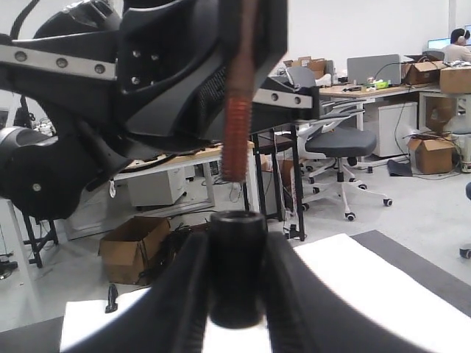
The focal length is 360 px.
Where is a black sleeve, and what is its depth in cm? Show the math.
Location: (237, 283)
Edge pixels: (238, 210), (238, 328)
Apparent span = 328 - 210 = 118 px
Actual span ≈ 3.4 cm
Depth = focal length * actual span / apparent span = 360 * 3.4 / 118 = 10.4 cm
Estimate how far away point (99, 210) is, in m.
3.219
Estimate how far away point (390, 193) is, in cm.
287.8
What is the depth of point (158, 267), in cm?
205.9
